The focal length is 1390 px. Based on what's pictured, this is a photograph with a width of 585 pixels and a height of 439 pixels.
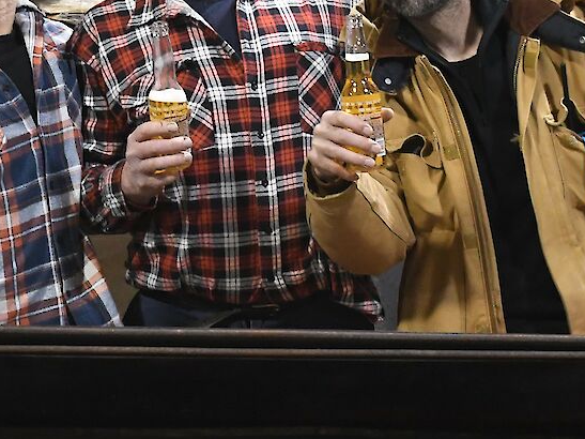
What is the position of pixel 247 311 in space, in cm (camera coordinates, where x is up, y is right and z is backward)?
(-18, -9, -272)

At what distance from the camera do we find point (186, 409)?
2.17 meters

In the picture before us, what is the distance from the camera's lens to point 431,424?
218 centimetres

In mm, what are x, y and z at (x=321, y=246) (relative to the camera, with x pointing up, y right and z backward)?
(-49, 51, -2453)

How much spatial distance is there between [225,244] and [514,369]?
0.79 m

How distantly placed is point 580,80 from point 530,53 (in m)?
0.12

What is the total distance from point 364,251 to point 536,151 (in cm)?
36

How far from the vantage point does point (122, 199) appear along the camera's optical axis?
2.56 m

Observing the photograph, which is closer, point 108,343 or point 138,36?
point 108,343

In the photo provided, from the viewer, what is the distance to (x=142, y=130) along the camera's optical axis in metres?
2.28

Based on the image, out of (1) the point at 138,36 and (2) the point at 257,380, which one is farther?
(1) the point at 138,36

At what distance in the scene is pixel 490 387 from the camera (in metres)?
2.09

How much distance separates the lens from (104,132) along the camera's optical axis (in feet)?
8.67

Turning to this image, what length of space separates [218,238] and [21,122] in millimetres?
431

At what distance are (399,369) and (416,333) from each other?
17 centimetres

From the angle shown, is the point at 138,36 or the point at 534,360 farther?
the point at 138,36

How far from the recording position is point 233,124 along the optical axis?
2.64m

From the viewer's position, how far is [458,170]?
8.23 feet

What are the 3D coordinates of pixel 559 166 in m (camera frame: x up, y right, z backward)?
(0.10, 0.48, -2.51)

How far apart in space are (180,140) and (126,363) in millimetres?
389

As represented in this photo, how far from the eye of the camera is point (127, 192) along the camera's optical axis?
8.24ft
